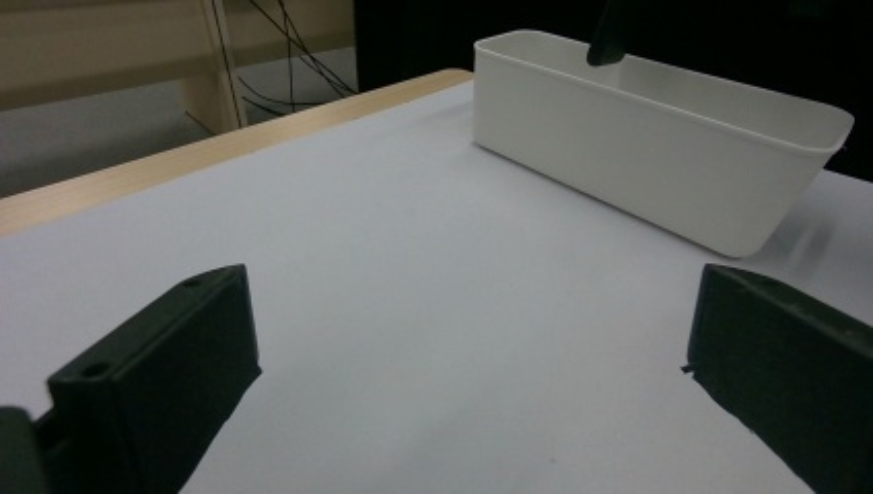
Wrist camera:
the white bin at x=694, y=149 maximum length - 25.8 cm.
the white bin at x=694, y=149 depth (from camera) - 30.8 cm.
